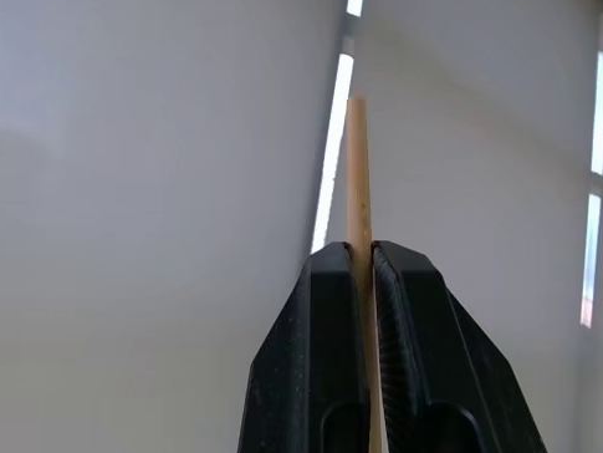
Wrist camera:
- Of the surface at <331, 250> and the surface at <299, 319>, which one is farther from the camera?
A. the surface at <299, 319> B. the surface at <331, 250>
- B.
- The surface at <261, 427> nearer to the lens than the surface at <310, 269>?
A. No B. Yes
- B.
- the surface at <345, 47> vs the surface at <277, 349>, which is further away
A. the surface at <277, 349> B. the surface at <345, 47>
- B.
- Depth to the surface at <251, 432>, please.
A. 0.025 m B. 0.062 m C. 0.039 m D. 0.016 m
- B.
